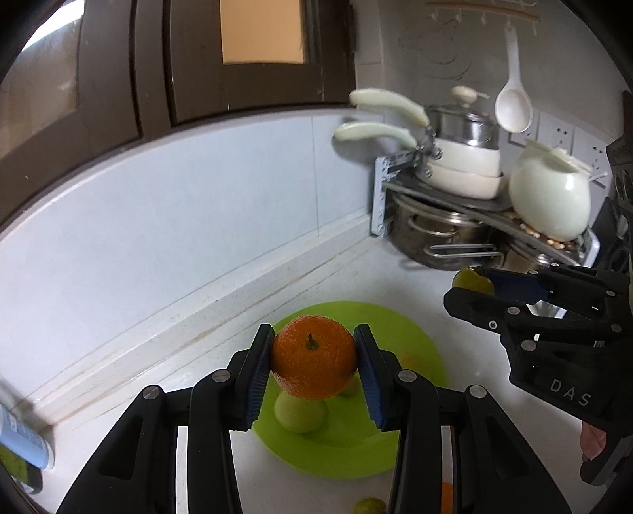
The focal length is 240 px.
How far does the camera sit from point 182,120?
0.779 feet

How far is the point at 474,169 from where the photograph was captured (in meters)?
0.294

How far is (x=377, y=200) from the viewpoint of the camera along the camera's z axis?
1.405ft

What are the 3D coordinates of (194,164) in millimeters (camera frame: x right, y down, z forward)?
(-130, -113, 225)

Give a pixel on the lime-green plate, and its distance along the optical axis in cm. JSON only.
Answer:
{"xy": [399, 327], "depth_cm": 28.9}

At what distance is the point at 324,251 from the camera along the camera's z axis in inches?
16.45

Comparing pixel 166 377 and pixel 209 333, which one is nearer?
pixel 166 377

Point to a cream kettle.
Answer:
(548, 197)

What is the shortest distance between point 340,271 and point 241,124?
27.7 centimetres

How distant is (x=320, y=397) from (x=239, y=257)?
26.0 cm

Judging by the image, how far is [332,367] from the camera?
9.4cm

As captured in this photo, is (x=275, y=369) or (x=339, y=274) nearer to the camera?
(x=275, y=369)

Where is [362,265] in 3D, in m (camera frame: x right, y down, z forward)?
(0.086, -0.005, 0.423)

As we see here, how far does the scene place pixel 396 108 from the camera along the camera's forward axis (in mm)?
282

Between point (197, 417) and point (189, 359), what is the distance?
0.272m

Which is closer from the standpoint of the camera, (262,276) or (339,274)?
(262,276)

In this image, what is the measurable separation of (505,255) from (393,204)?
0.784 ft

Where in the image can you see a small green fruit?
[370,506]

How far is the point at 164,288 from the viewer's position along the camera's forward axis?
26.0cm

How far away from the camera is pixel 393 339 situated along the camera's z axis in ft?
0.924
